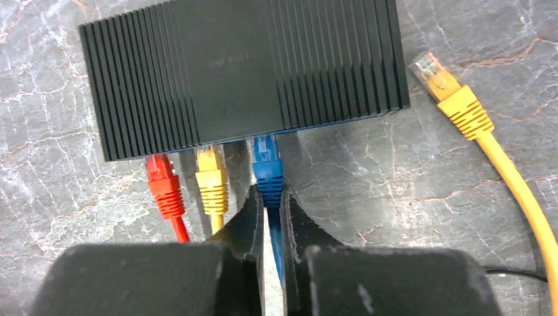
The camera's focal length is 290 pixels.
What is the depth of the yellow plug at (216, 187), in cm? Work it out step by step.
Physical span ≈ 1.2 cm
Endpoints: (200, 192), (226, 185)
Apparent span = √((226 - 200)² + (192 - 185)²) = 27 px
Distance = focal length · physical span / apparent span = 290 · 1.2 / 27 = 12.9 cm
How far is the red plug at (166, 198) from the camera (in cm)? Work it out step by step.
Physical span ≈ 1.2 cm
Endpoints: (156, 201), (181, 196)
Apparent span = √((181 - 156)² + (201 - 196)²) = 25 px
Distance = focal length · physical span / apparent span = 290 · 1.2 / 25 = 13.9 cm
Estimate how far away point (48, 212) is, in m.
0.195
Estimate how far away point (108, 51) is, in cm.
11.7
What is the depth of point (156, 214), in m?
0.175
